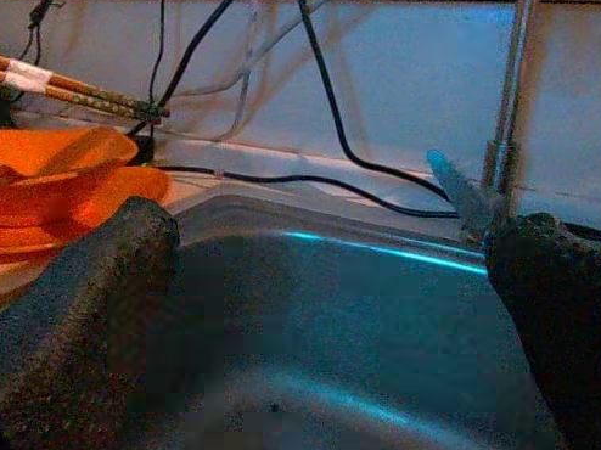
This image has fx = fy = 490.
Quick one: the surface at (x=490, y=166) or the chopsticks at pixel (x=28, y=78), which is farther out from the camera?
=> The surface at (x=490, y=166)
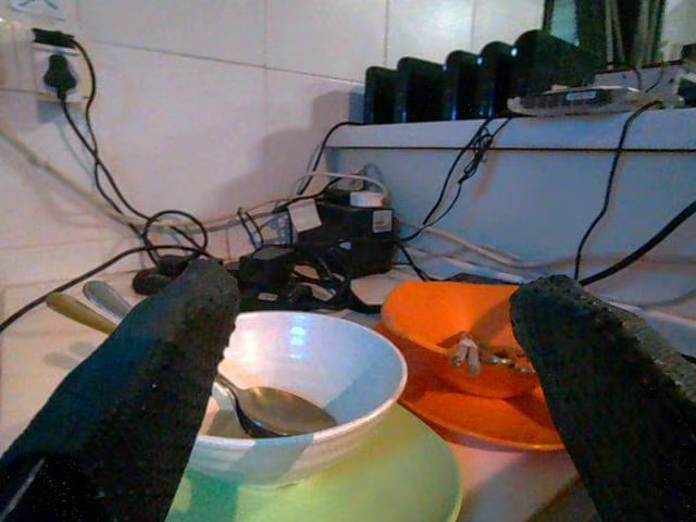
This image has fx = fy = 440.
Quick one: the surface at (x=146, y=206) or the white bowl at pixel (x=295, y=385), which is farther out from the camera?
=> The surface at (x=146, y=206)
